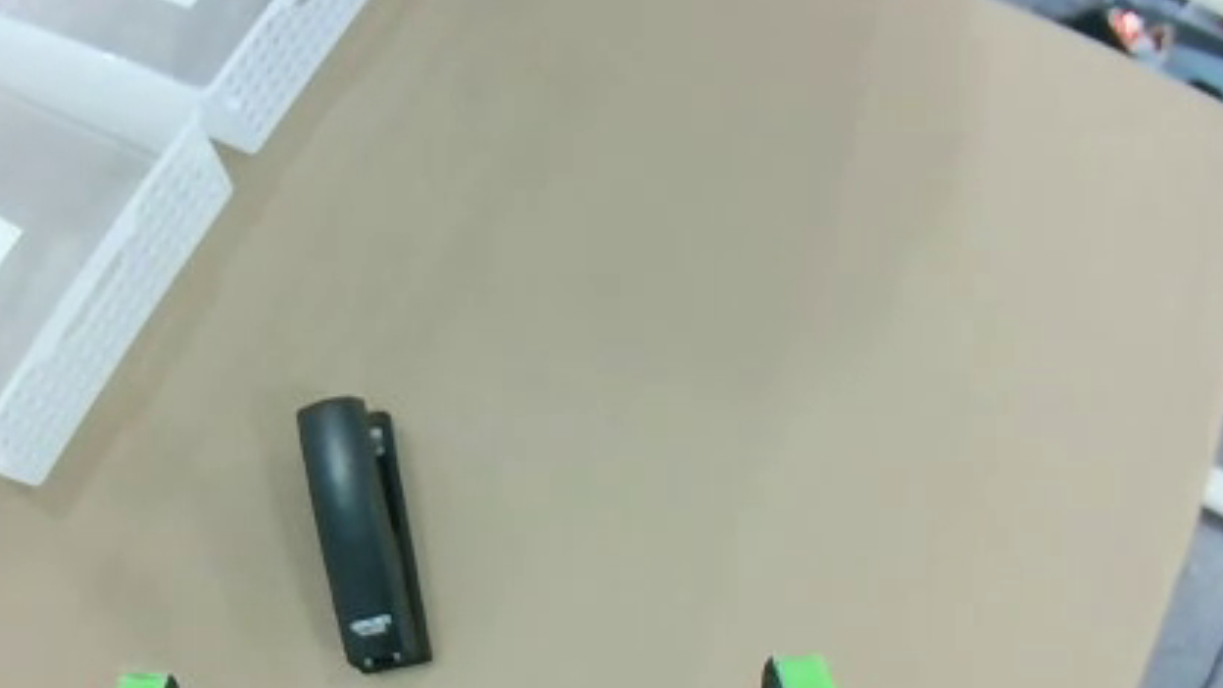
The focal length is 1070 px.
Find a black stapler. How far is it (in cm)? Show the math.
Pixel: (363, 533)
Edge pixels: (340, 399), (389, 668)
Size in pixels = √((389 − 340)² + (668 − 399)²) = 273 px
Physical size ≈ 11.6 cm
Distance from the camera = focal length × physical size ÷ size in pixels = 1070 × 11.6 ÷ 273 = 45.5 cm
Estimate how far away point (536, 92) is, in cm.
55.0
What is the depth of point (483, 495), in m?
0.480
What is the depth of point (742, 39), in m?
0.536
